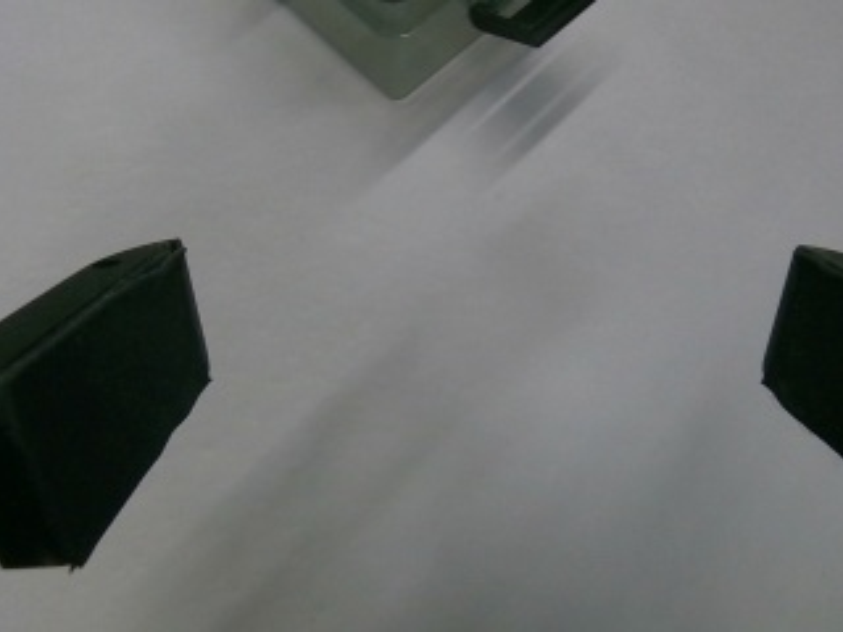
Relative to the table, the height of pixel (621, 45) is 0.0 cm.
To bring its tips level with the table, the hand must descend 5.0 cm.
